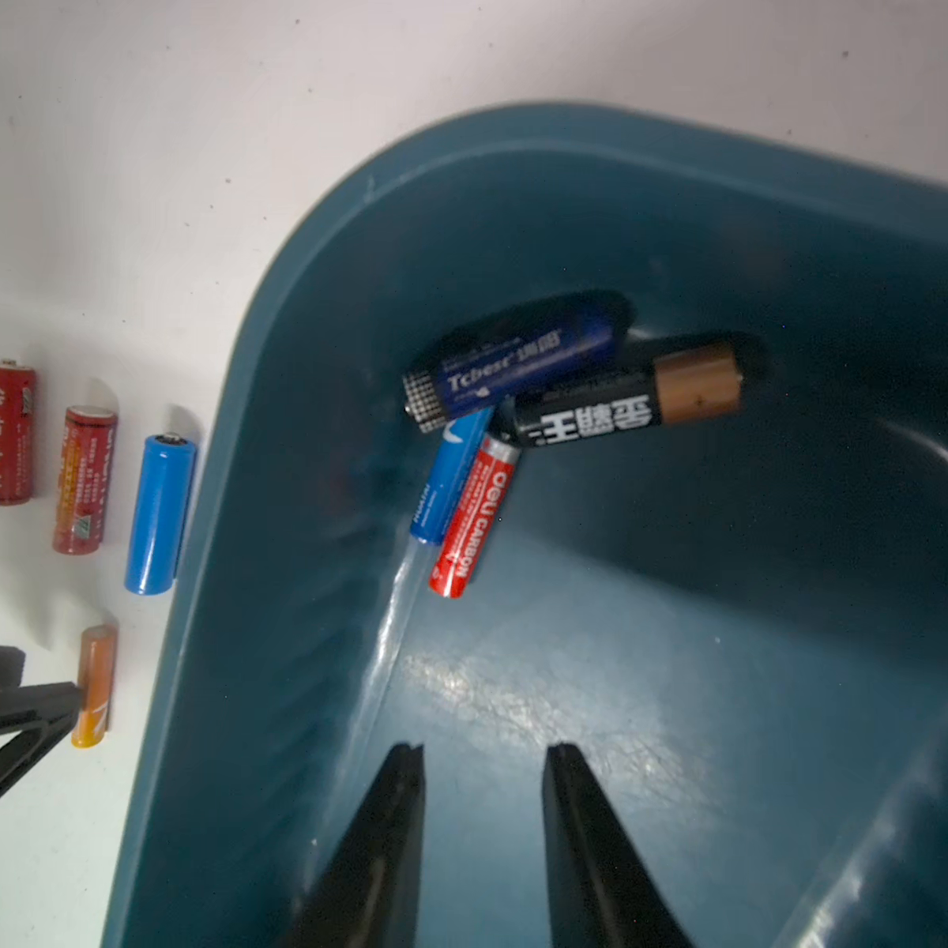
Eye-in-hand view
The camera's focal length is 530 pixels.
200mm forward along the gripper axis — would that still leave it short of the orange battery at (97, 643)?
No.
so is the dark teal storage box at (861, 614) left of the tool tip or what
No.
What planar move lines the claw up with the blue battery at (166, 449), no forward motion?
Shift it 95mm left and 20mm up.
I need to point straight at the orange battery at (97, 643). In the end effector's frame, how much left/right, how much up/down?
It's 133mm left and 48mm down in the gripper's frame.
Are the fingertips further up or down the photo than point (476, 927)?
The fingertips are further up in the photo.
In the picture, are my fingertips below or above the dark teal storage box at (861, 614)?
In the picture, the fingertips are below the dark teal storage box at (861, 614).
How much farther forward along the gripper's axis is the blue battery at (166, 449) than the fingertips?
Approximately 88mm.
